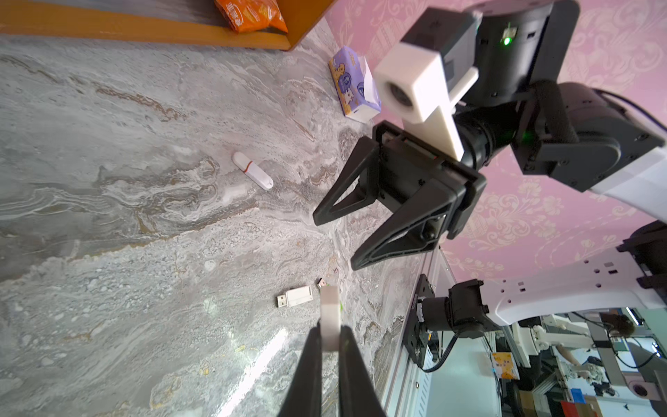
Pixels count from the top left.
### the spot at (x=116, y=162) further from lens than the white plastic stick near (x=299, y=295)
Reply YES or NO.
NO.

### How much extra distance from the camera does the spot at (x=321, y=82) have compared with the spot at (x=65, y=178)? Give it in mm.
About 334 mm.

### Is the spot at (x=239, y=233) more in the foreground than the spot at (x=454, y=293)? Reply YES or NO.
YES.

### How far from the camera would you say the spot at (x=330, y=52) is? Give it in mm.
About 588 mm.

### Please report the distance between the lens and the spot at (x=241, y=35). Give it in mm.
About 323 mm.

